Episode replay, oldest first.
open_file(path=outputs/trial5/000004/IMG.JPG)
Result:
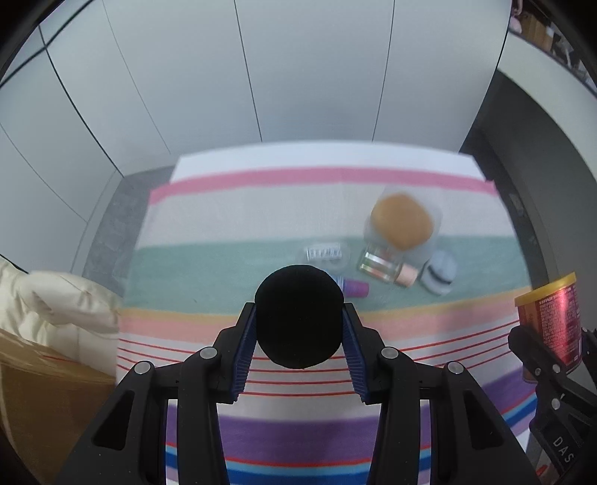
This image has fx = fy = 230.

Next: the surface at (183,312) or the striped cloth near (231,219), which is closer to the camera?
The surface at (183,312) is in front.
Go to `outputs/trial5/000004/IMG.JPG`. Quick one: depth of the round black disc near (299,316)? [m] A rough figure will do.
Around 0.12 m.
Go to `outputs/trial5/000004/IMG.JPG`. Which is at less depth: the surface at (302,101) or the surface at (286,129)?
Should be the surface at (302,101).
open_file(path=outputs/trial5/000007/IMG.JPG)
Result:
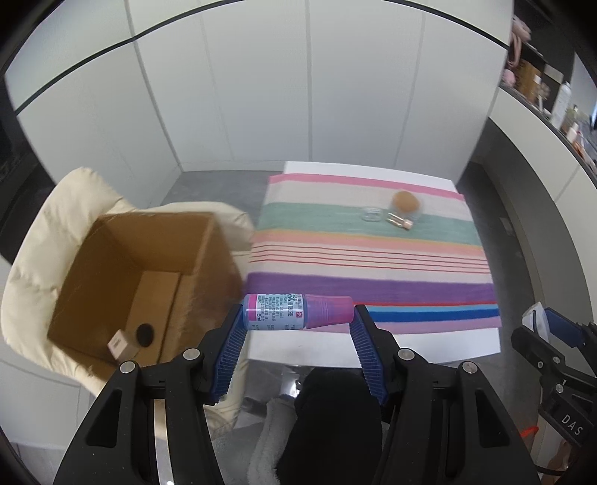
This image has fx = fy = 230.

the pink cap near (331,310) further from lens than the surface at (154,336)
No.
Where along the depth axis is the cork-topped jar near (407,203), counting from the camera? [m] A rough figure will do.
Roughly 0.49 m from the viewpoint.
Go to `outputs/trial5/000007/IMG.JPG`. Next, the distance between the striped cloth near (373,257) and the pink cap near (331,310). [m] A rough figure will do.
approx 0.38 m
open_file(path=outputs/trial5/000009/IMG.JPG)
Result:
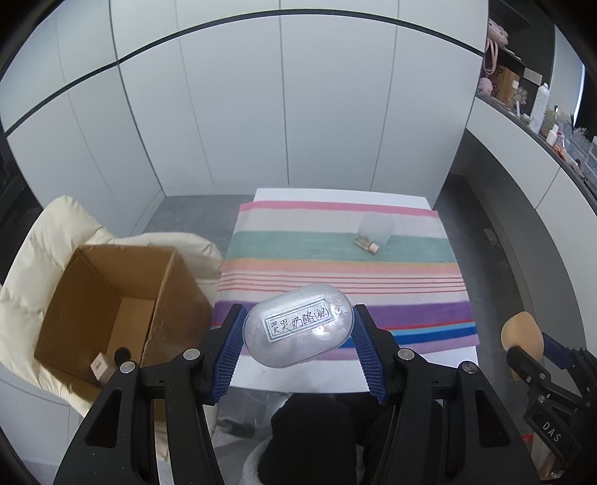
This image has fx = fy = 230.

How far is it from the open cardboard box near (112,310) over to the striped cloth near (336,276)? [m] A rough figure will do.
I get 0.58 m.
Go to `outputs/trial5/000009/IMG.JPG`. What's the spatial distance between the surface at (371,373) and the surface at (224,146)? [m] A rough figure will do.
~1.26 m
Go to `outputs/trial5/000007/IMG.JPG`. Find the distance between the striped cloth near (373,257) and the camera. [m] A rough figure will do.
It's 0.47 m away.
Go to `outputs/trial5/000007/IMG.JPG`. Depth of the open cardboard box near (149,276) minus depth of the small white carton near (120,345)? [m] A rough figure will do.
My estimate is 0.14 m.
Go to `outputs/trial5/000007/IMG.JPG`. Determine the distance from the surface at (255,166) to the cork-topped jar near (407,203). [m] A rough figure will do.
They're about 1.05 m apart.
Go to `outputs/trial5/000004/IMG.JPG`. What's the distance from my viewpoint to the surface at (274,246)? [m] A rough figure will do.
About 0.25 m.
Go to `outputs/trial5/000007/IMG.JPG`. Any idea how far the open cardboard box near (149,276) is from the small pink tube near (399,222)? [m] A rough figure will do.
I'd say 0.63 m.
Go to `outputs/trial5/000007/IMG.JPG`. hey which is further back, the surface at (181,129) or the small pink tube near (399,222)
The surface at (181,129) lies farther out.
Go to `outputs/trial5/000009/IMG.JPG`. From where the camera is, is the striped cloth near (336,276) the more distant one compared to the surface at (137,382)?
Yes.
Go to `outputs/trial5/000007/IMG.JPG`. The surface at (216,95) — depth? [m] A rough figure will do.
Roughly 0.91 m.
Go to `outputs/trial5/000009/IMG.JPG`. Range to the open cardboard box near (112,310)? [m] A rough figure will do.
I'd estimate 0.44 m.
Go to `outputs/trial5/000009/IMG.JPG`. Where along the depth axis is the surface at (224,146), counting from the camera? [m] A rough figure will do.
Its depth is about 1.09 m.
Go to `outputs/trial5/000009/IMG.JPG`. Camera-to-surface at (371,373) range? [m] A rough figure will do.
Roughly 0.08 m.
